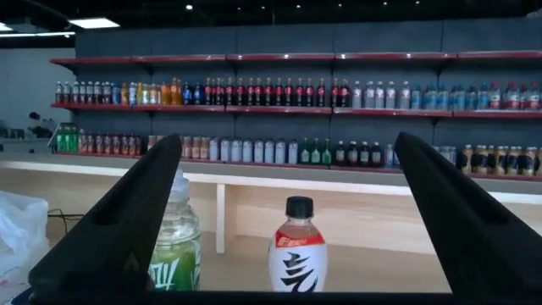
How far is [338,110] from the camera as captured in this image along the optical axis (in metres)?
1.92

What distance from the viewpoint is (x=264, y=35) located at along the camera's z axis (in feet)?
7.33

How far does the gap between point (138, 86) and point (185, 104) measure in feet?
1.33

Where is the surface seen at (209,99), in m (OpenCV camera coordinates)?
(-0.474, -0.415, 2.142)

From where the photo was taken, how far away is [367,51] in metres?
2.09

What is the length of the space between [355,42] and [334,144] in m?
0.80

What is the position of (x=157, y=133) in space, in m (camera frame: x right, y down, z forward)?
(-0.993, -0.172, 2.409)

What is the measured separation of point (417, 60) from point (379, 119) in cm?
45.8

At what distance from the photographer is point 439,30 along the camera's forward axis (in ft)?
6.44

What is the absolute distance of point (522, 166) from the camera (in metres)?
1.69

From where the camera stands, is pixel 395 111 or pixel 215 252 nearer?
pixel 215 252

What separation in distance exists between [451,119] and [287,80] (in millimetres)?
1205

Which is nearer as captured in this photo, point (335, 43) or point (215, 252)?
point (215, 252)

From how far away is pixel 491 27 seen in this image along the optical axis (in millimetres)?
1897

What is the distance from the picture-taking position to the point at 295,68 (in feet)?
6.83

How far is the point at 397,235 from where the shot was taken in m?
0.57

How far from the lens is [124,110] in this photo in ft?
7.66

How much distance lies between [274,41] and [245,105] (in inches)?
23.46

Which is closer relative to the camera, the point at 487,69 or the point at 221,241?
the point at 221,241

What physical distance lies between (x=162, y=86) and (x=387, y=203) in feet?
6.72

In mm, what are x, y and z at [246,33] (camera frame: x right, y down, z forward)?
(-197, -983, 2264)
